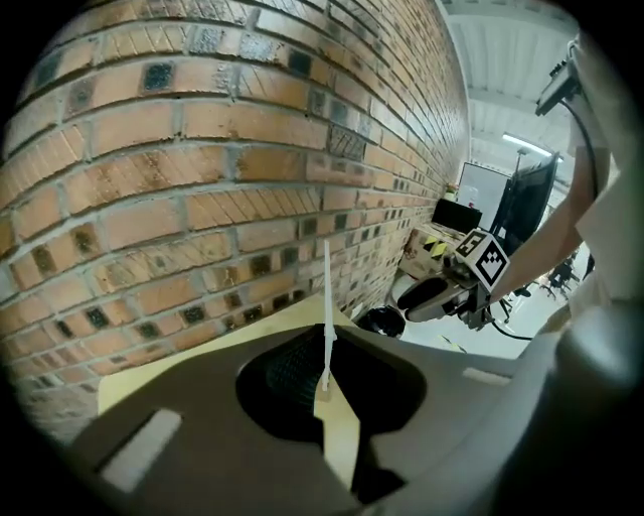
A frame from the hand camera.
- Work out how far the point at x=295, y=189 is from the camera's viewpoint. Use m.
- 0.261 m
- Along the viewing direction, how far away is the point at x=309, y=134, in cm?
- 22.4 cm
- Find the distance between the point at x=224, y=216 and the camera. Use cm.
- 20.0 cm
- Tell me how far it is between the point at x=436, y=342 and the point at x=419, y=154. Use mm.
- 1410 mm
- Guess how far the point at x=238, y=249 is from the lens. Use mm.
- 238 mm
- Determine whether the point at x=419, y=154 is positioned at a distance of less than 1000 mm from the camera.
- Yes
